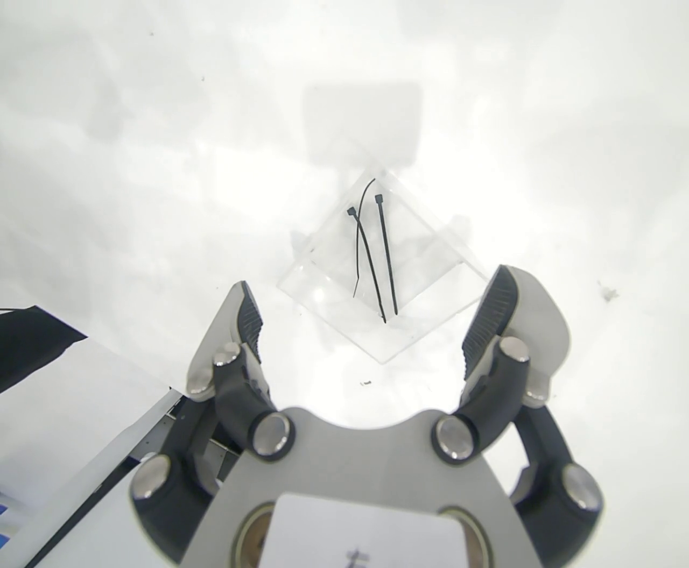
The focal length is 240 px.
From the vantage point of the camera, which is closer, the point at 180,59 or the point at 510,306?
the point at 510,306

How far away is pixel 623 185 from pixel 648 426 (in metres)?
0.226

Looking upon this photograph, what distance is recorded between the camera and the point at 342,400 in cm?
25.7

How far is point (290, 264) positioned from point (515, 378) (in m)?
0.162

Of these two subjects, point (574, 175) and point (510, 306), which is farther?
point (574, 175)

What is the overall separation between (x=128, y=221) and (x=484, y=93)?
0.267 metres

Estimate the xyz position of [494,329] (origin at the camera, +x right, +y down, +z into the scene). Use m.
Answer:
(0.043, 0.021, 0.080)

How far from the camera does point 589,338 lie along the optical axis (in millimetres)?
181

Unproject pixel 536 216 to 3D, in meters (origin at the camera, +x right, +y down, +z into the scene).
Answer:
(0.107, -0.031, 0.149)

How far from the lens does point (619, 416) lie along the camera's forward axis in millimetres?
209

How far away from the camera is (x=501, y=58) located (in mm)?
119

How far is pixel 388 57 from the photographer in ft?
0.410

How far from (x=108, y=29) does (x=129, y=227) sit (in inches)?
5.06

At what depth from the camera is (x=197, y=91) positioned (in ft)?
0.473

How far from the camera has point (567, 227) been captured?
149 mm

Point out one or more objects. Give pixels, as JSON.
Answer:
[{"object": "clear tray", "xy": [431, 311]}, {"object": "zip ties", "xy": [387, 255]}]

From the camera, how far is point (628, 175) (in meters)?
0.133

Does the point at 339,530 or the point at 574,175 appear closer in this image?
the point at 339,530
